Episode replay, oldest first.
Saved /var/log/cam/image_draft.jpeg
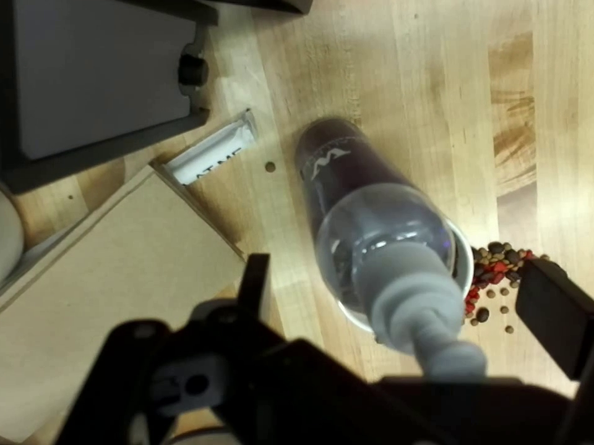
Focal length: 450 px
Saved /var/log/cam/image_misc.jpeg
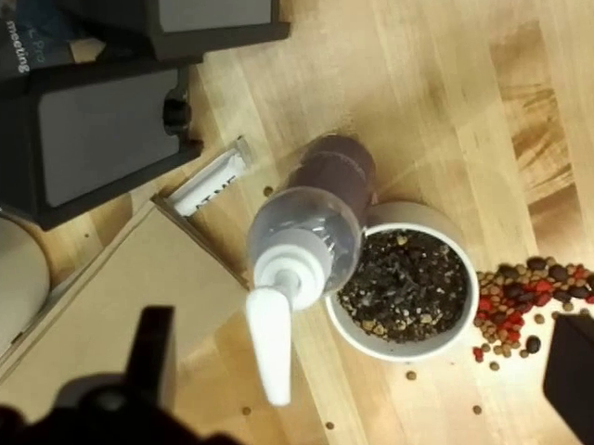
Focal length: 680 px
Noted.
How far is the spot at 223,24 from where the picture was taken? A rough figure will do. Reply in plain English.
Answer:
Somewhere near 30 cm.
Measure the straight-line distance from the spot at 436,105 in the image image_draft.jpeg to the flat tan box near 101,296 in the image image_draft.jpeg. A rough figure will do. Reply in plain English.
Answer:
roughly 24 cm
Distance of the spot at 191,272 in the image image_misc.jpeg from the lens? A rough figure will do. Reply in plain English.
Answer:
Looks like 42 cm.
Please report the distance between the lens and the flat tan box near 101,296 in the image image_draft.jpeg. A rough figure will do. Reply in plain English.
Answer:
29 cm from the camera.
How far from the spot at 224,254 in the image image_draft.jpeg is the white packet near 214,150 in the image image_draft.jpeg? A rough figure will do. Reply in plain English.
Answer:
Best guess: 6 cm.
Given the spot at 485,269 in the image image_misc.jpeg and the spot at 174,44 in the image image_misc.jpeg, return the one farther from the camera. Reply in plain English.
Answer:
The spot at 485,269 in the image image_misc.jpeg is further.
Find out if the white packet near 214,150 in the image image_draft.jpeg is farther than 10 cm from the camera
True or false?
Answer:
true
